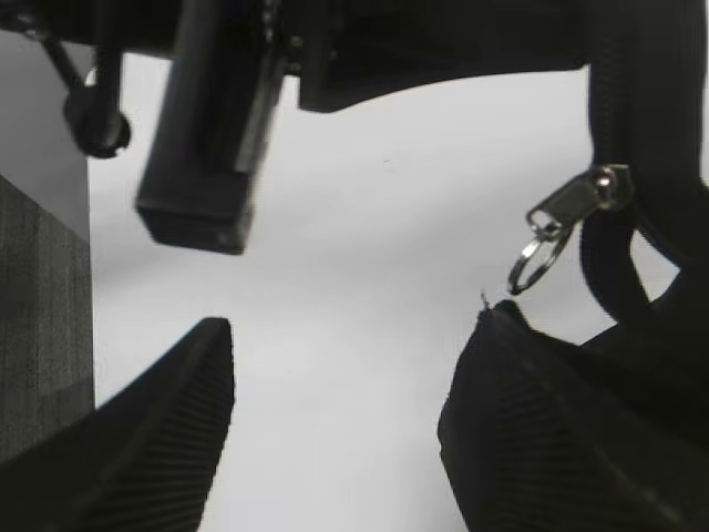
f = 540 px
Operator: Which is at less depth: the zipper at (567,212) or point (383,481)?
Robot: The zipper at (567,212)
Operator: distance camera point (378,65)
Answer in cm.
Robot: 14.7 centimetres
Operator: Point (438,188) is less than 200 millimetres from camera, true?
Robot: No
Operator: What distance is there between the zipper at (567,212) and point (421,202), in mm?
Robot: 267 millimetres
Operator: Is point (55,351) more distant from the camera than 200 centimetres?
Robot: No
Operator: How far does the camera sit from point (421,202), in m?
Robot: 0.407 metres
